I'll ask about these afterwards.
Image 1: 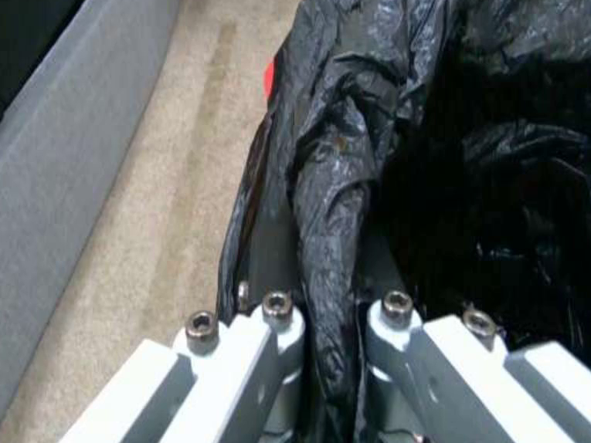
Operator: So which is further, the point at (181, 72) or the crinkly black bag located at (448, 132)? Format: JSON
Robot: {"answer": "point at (181, 72)"}
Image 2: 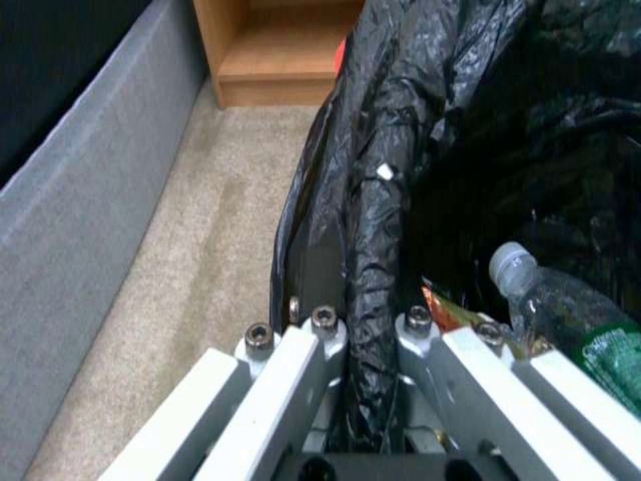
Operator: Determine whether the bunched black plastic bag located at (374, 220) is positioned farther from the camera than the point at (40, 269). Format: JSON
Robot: {"answer": false}
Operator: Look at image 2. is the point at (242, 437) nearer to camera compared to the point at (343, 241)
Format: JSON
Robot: {"answer": true}
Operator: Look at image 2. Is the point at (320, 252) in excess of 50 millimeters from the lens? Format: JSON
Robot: {"answer": true}
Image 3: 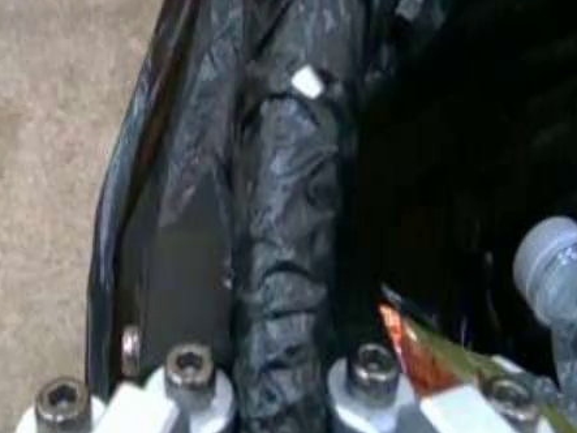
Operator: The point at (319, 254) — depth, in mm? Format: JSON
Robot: {"answer_mm": 105}
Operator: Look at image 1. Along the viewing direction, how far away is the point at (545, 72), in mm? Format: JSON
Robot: {"answer_mm": 151}
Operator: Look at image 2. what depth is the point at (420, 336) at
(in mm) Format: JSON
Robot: {"answer_mm": 96}
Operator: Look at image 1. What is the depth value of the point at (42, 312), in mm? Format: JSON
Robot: {"answer_mm": 515}
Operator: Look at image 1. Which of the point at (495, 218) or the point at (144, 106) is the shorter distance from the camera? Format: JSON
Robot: {"answer": "point at (495, 218)"}
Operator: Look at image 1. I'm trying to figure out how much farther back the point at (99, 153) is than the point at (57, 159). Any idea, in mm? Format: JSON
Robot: {"answer_mm": 91}
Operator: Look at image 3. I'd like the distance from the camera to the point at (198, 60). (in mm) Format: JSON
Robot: {"answer_mm": 125}
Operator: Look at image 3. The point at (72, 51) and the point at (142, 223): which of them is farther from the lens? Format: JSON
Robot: {"answer": "point at (72, 51)"}
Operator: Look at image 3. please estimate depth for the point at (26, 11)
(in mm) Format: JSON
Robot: {"answer_mm": 719}
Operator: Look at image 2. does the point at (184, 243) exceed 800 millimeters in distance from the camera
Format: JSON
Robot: {"answer": false}
